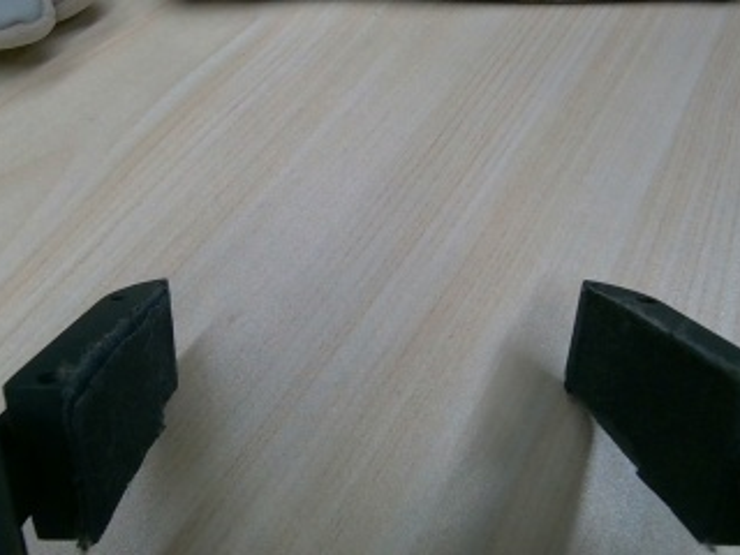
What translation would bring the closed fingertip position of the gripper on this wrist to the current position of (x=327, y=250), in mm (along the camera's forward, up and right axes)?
(5, 14, -10)

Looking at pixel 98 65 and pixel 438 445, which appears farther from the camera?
pixel 98 65

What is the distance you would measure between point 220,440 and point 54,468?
4.2 cm

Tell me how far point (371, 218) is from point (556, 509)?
0.240 feet

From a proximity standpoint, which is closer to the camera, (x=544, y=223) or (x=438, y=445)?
(x=438, y=445)

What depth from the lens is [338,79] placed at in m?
0.146

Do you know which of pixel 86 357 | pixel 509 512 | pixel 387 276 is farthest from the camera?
pixel 387 276

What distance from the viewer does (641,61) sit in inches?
6.23

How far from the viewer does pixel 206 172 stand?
0.127m

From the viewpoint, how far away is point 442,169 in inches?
5.24

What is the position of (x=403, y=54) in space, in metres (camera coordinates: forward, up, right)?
(0.153, 0.068, 0.010)

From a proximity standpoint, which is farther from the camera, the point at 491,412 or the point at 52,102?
the point at 52,102

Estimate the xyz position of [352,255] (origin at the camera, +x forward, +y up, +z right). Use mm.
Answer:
(119, 5, -4)

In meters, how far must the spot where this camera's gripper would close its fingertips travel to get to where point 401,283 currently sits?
0.010

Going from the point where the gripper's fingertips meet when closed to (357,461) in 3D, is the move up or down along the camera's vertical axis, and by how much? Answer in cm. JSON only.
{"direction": "down", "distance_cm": 2.8}

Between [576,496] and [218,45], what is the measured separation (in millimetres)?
151

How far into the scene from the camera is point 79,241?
0.115m

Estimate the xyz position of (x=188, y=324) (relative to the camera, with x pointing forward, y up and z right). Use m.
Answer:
(0.108, -0.010, -0.040)

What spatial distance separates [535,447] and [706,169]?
0.091 meters

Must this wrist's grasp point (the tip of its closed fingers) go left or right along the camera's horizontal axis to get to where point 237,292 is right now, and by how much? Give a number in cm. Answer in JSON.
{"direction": "left", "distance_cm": 3.0}

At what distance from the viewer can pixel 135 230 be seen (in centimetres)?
11.8

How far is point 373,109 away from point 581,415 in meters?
0.093

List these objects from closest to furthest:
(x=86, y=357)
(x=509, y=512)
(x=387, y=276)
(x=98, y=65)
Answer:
(x=86, y=357)
(x=509, y=512)
(x=387, y=276)
(x=98, y=65)

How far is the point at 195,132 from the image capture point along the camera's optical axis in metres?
0.133

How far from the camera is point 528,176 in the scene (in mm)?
134

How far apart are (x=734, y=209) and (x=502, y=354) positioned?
0.248ft

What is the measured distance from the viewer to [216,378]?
0.103 meters
